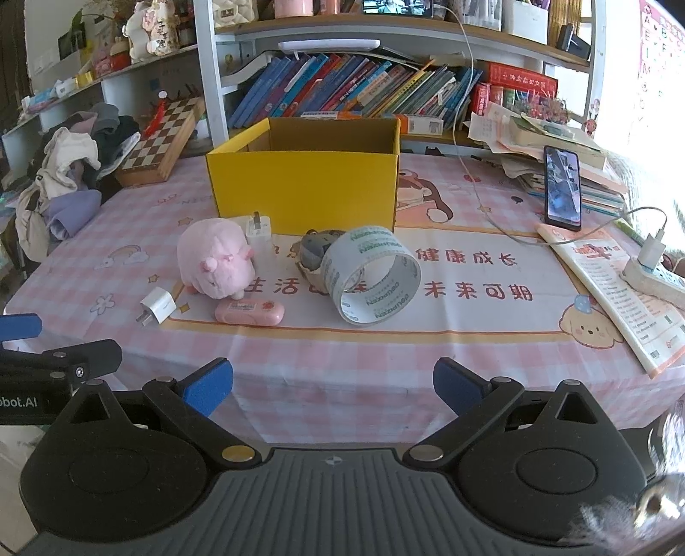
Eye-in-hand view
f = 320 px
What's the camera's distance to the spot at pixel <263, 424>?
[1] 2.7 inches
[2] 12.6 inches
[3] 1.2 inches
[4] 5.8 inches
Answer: [2]
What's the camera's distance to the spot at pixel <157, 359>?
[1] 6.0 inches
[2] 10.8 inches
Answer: [2]
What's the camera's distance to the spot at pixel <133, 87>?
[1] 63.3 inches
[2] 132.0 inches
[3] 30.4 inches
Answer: [3]
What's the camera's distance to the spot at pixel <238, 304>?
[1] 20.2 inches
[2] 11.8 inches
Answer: [2]
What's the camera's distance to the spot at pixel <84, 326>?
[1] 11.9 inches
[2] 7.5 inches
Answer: [1]
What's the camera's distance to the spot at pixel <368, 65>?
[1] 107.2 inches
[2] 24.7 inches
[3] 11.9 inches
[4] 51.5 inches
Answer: [2]
